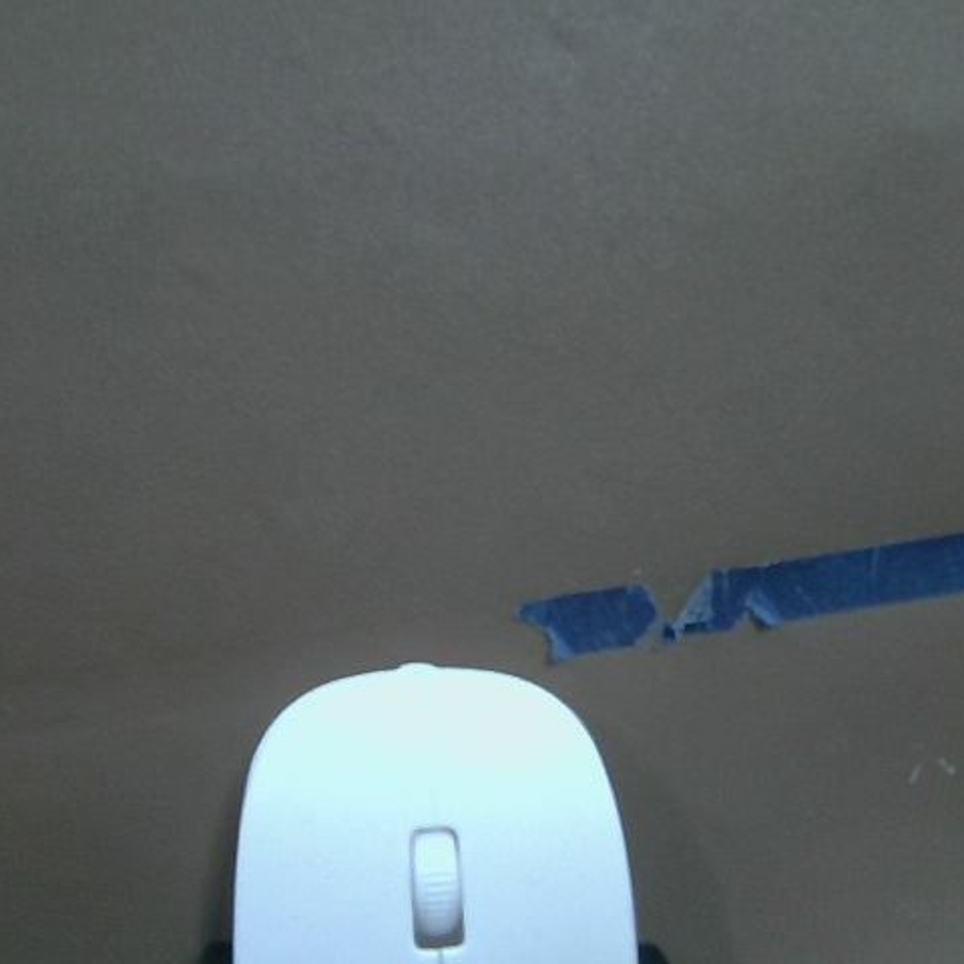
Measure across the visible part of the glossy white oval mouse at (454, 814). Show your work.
Real size ≈ 5.4 cm
Opposite edges: (242, 814), (617, 814)
Size in pixels = 617 - 242 = 375 px
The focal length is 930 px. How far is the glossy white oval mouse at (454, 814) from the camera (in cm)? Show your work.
Depth = focal length × real size / size in pixels = 930 × 5.4 / 375 = 13.4 cm
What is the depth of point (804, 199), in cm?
14.7
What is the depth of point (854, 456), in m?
0.150
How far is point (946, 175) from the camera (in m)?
0.148
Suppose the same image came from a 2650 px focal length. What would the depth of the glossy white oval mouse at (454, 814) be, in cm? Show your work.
Depth = focal length × real size / size in pixels = 2650 × 5.4 / 375 = 38.2 cm
